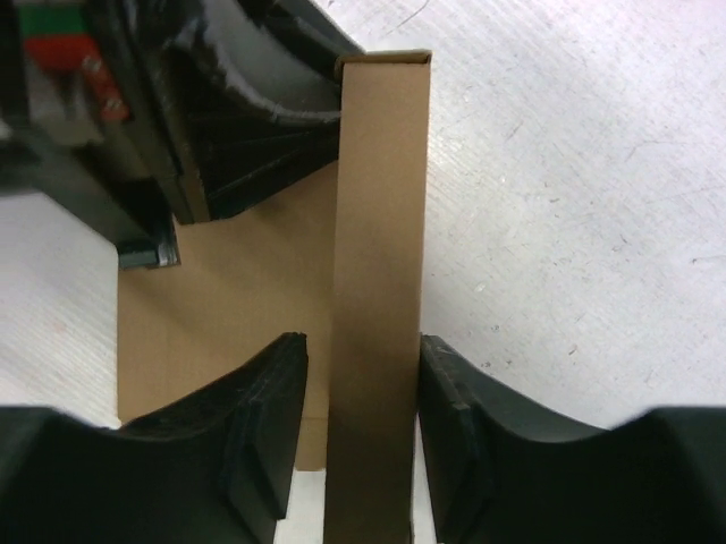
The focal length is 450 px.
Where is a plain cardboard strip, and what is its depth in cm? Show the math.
Location: (383, 129)
Opposite edges: (332, 302), (418, 305)
Size in the image = sqrt((418 - 332)^2 + (305 - 302)^2) = 86 px
True size: about 2.3 cm
Distance from the camera = focal length * true size / size in the image = 450 * 2.3 / 86 = 12.0 cm
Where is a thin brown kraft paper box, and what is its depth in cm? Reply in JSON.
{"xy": [251, 282], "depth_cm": 20.8}
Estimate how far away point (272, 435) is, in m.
0.101
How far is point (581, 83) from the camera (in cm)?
19.5
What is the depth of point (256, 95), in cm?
8.4
